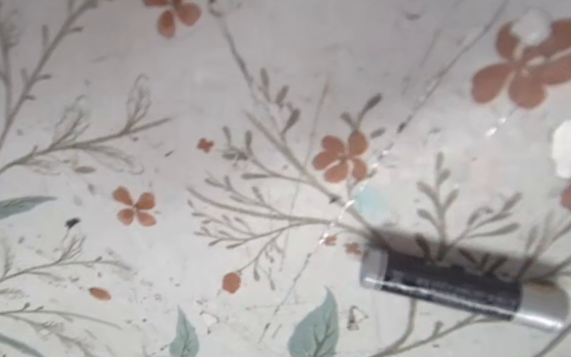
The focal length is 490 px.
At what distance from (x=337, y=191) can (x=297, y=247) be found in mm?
20

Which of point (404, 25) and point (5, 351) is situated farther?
point (5, 351)

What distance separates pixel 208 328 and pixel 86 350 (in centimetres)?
5.8

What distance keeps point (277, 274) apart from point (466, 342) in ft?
0.172

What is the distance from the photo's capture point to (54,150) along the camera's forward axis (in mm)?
129

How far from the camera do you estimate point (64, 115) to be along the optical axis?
12.3 centimetres

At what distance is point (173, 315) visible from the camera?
0.516 ft

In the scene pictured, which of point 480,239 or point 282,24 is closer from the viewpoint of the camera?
point 282,24

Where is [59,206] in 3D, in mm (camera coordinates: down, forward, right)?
(8, 140, -69)

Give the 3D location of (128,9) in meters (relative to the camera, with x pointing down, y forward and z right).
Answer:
(-0.035, 0.108, -0.035)

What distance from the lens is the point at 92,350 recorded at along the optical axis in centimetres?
17.5

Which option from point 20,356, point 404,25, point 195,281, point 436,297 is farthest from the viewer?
point 20,356

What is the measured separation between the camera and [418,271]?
4.99 inches

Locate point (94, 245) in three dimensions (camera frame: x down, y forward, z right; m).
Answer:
(0.020, 0.146, -0.060)

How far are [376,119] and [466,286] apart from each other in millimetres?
43

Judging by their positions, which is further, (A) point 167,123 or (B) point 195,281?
(B) point 195,281

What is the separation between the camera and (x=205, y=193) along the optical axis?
0.428 feet

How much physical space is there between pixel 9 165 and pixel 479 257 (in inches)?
5.04

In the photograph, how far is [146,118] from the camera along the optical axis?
12.1cm

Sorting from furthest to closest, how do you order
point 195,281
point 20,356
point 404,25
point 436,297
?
point 20,356 > point 195,281 > point 436,297 > point 404,25

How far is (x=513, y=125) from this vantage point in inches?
4.47

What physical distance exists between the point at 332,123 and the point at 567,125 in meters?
0.042

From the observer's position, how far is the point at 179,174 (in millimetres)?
128
